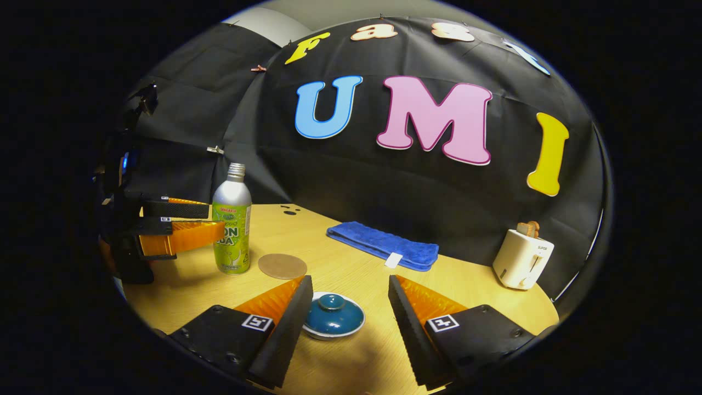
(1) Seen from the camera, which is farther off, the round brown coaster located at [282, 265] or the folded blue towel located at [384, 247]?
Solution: The folded blue towel is further.
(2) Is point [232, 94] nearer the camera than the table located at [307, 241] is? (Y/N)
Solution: N
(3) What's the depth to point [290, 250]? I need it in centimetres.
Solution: 40.6 cm or so.
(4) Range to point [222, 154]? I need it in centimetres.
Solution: Close to 85.2 cm.
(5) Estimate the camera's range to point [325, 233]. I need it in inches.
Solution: I'd say 23.0 in.
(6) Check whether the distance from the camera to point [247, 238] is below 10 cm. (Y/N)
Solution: N
